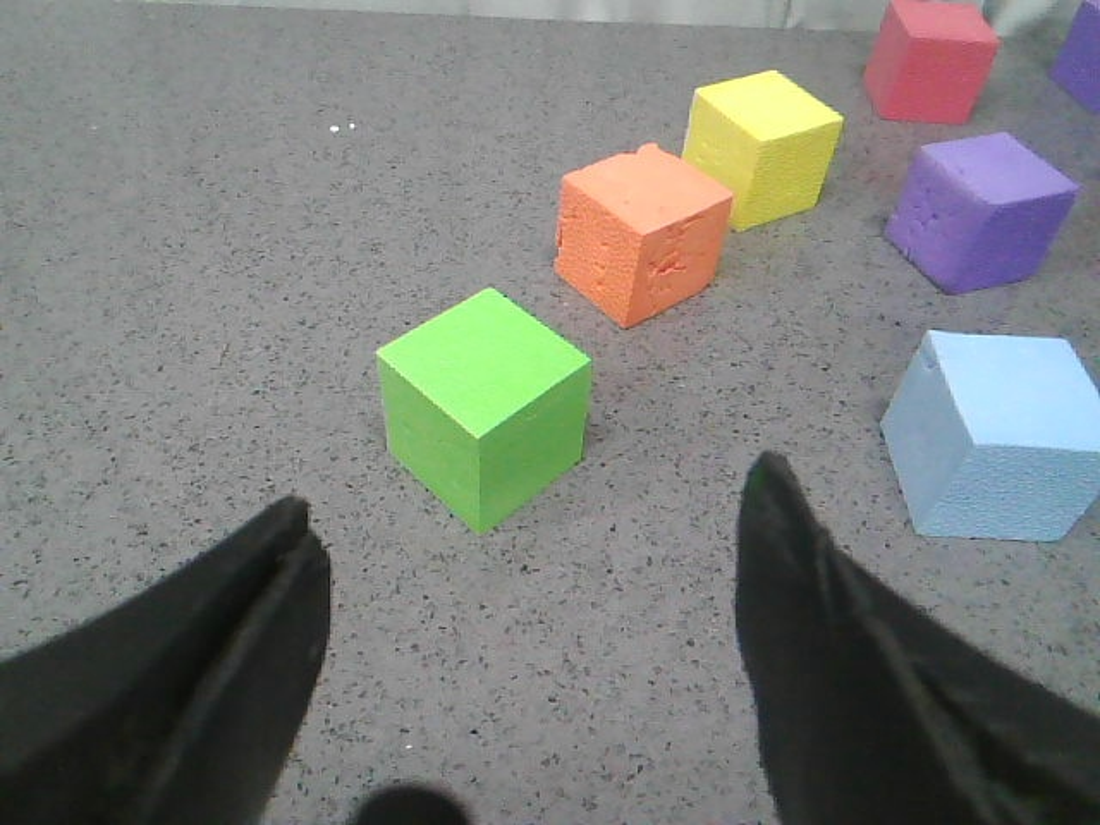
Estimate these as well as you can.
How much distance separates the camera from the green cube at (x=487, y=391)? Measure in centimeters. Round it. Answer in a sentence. From the viewpoint of this photo, the green cube at (x=487, y=391) is 31 cm away.
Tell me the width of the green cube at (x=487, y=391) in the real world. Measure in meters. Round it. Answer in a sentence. In reality, the green cube at (x=487, y=391) is 0.09 m wide.
